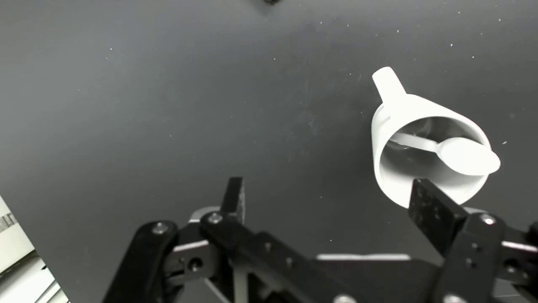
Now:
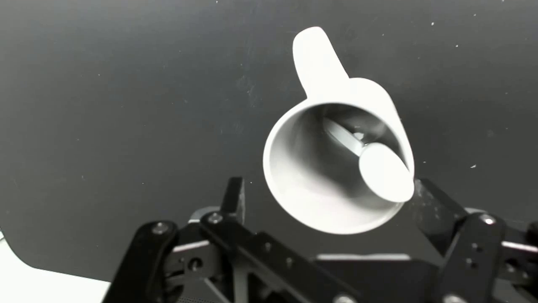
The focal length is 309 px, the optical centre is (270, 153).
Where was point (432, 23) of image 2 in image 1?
[451, 45]
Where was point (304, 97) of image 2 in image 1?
[362, 119]
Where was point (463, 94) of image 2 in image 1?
[485, 91]
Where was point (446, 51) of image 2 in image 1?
[466, 63]
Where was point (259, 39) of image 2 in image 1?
[315, 80]
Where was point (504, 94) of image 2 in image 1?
[516, 85]
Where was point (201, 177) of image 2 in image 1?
[274, 203]
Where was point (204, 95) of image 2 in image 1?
[271, 133]
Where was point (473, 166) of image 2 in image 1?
[504, 143]
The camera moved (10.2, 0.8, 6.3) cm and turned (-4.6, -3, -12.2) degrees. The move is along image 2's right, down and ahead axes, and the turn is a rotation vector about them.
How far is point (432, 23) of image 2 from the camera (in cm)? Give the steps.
Match in image 1: (451, 45)
Lens distortion: small
Without the rotation = (451, 45) rotated by (4.6, 3, 12.2) degrees = (502, 58)
Parallax in x = 502 − 432 = 70 px
Pixels from centre = 502 − 270 = 232 px
Depth = (focal length × move right − pixels from centre × move ahead) ÷ parallax = (309 × 10.2 − 232 × 6.3) ÷ 70 = (3151.8 − 1461.6) ÷ 70 = 1690.2 ÷ 70 = 24.1 cm
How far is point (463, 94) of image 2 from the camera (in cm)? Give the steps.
Match in image 1: (485, 91)
Lens distortion: small
Without the rotation = (485, 91) rotated by (4.6, 3, 12.2) degrees = (525, 113)
Parallax in x = 525 − 463 = 62 px
Pixels from centre = 525 − 270 = 255 px
Depth = (focal length × move right − pixels from centre × move ahead) ÷ parallax = (309 × 10.2 − 255 × 6.3) ÷ 62 = (3151.8 − 1606.5) ÷ 62 = 1545.3 ÷ 62 = 24.9 cm
